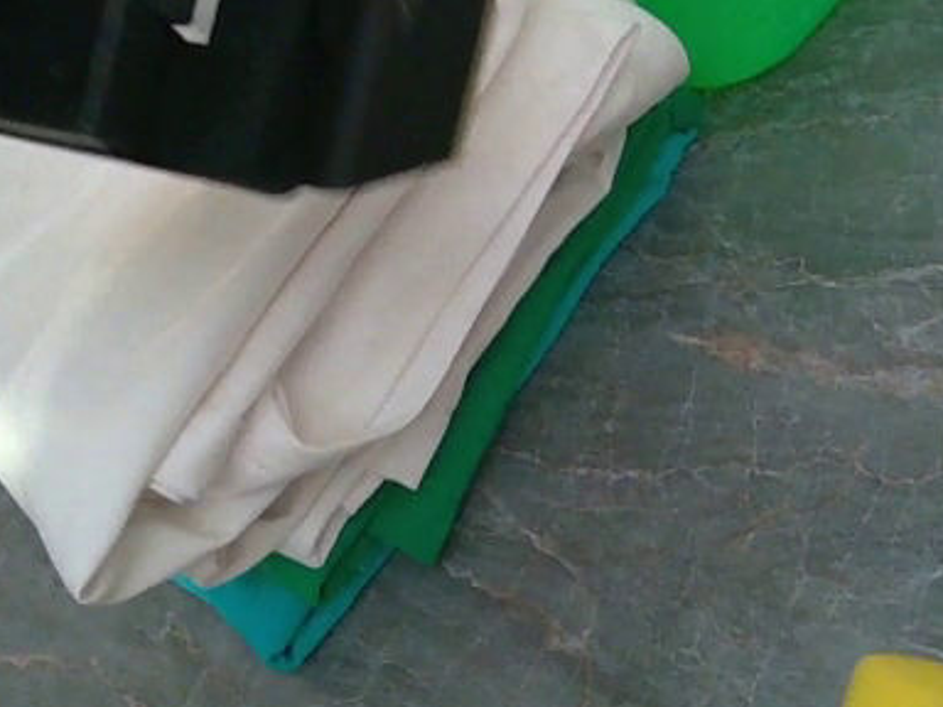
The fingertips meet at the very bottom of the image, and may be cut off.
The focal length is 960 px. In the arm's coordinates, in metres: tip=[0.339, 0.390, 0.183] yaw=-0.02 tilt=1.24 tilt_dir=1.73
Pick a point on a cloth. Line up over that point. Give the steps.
Cloth: pixel (192, 369)
Where the gripper would land: below the picture
Gap right in the picture ≈ -0.088 m
Gap up in the picture ≈ 0.118 m
Picture right, in the arm's axes = (cos(yaw), sin(yaw)) = (cos(-0.02), sin(-0.02)) = (1.000, -0.020)
Picture up, in the arm's axes = (-sin(yaw), cos(yaw)) = (0.020, 1.000)
Move = gap right × picture right + gap up × picture up = -0.088 × (1.000, -0.020) + 0.118 × (0.020, 1.000) = (-0.086, 0.120) m
New position = tip + move = (0.339, 0.390) + (-0.086, 0.120) = (0.253, 0.510) m
Length of the move = √((-0.086)² + 0.120²) = 0.148 m
Lined up to begin with (within 0.02 m)? 0.148 ≥ 0.02, so no
